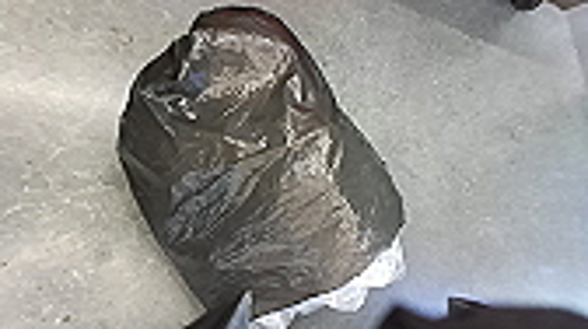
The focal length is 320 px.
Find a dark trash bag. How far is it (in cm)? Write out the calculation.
Location: (267, 197)
Edges: (167, 51), (330, 288)
Size in pixels = sqrt((330 - 167)^2 + (288 - 51)^2) = 288 px
True size ≈ 29.0 cm
Depth = focal length * true size / size in pixels = 320 * 29.0 / 288 = 32.2 cm
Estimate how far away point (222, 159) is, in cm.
31.7
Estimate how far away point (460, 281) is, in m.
0.741
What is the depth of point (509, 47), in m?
1.015
